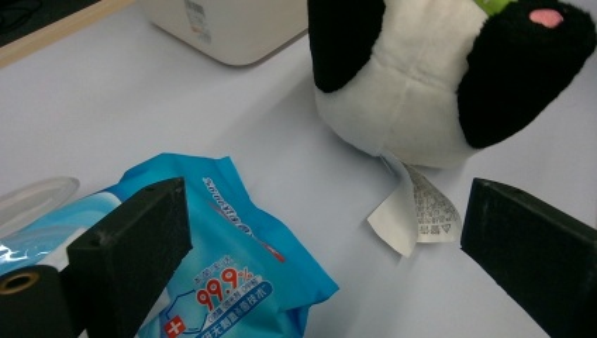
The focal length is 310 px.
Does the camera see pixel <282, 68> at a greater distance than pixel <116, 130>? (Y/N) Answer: Y
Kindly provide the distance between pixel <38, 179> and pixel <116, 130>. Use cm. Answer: 6.4 cm or so.
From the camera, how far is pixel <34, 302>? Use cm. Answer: 5.2 cm from the camera.
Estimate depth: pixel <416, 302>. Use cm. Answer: Looks like 18.2 cm.
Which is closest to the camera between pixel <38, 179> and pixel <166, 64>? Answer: Should be pixel <38, 179>.
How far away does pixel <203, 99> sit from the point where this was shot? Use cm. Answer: Approximately 27.6 cm.
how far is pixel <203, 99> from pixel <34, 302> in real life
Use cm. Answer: 24.4 cm or so.
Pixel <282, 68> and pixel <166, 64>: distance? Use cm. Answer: Close to 11.6 cm.
